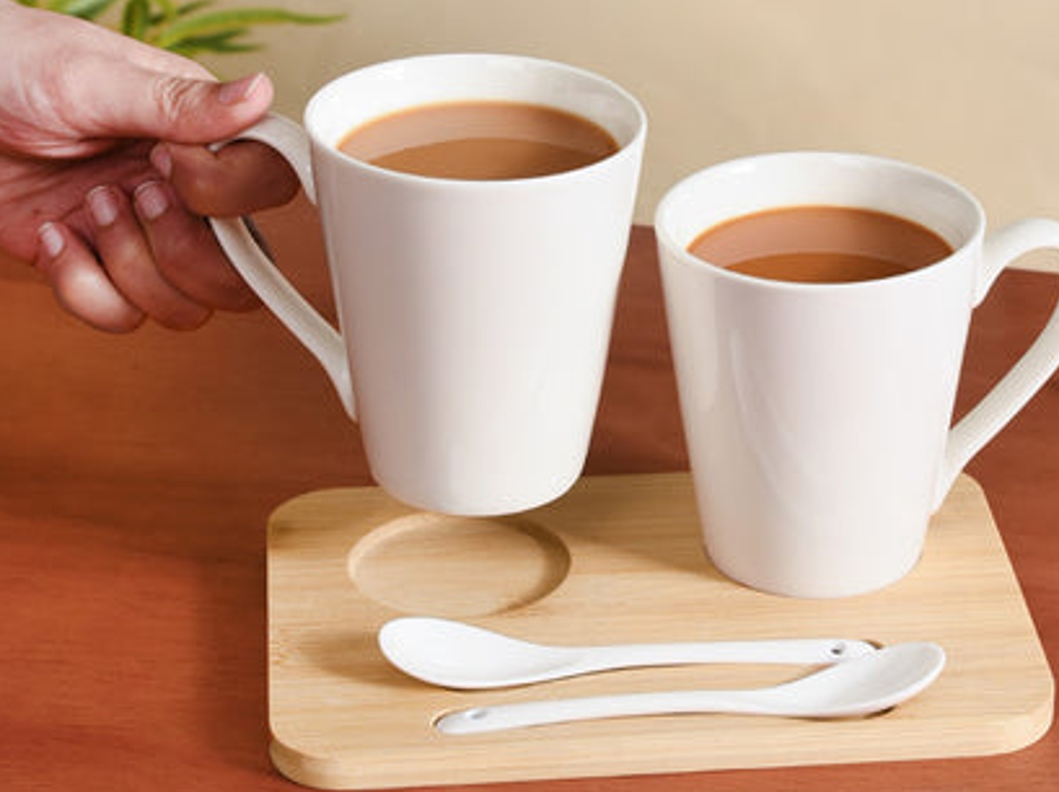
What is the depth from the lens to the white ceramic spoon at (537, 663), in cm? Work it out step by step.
Edges: (383, 625), (871, 650)
Actual size across the view ~ 18.0 cm
Size in the image = sqrt((871 - 383)**2 + (650 - 625)**2) = 489 px
Focal length ~ 2040 px
Distance = focal length * actual size / size in the image = 2040 * 18.0 / 489 = 75.1 cm
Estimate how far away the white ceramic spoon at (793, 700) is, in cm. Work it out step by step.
Edges: (446, 735), (944, 662)
Actual size across the view ~ 17.9 cm
Size in the image = sqrt((944 - 446)**2 + (735 - 662)**2) = 503 px
Distance = focal length * actual size / size in the image = 2040 * 17.9 / 503 = 72.6 cm
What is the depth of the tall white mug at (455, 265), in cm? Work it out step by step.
Edges: (440, 53), (440, 514)
Actual size across the view ~ 17.0 cm
Size in the image = 514 - 53 = 461 px
Distance = focal length * actual size / size in the image = 2040 * 17.0 / 461 = 75.2 cm
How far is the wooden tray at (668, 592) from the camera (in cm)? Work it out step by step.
Edges: (268, 646), (1028, 607)
Actual size across the view ~ 29.2 cm
Size in the image = sqrt((1028 - 268)**2 + (646 - 607)**2) = 761 px
Distance = focal length * actual size / size in the image = 2040 * 29.2 / 761 = 78.3 cm
